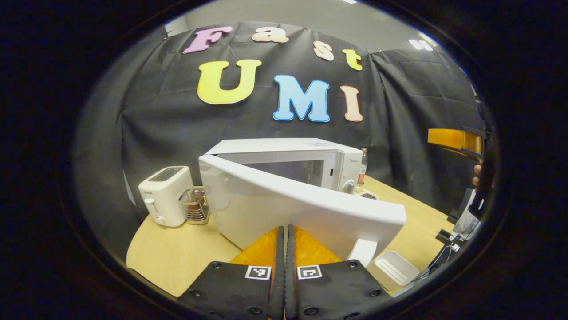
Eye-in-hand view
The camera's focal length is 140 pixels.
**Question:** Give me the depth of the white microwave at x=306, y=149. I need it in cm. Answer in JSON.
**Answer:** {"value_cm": 35.3}

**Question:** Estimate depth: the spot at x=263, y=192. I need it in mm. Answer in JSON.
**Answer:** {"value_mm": 160}

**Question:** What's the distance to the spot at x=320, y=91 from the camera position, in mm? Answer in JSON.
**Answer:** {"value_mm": 771}

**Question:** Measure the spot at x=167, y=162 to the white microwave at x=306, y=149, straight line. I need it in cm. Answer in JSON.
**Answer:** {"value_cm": 69.5}

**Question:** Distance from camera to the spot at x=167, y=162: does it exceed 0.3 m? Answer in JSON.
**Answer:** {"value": true}

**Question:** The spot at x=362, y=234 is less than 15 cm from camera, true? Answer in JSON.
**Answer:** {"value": true}

